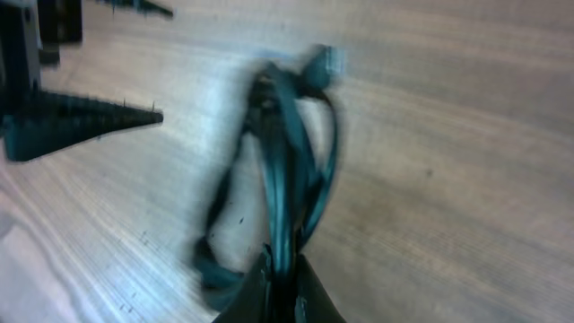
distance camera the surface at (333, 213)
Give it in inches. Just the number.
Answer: 11.4
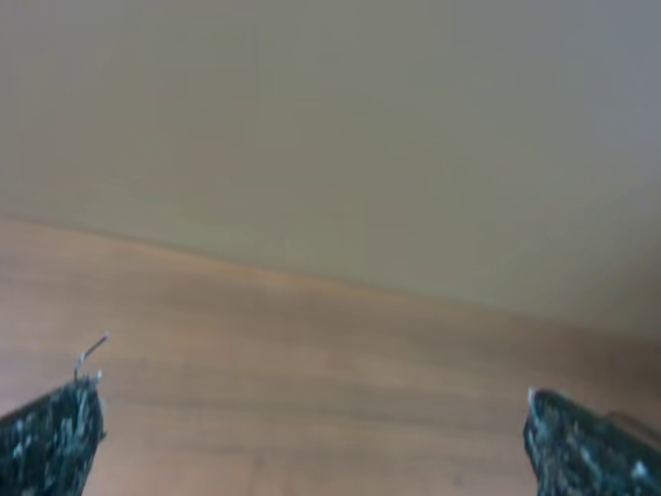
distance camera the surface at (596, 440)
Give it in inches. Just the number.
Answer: 2.9
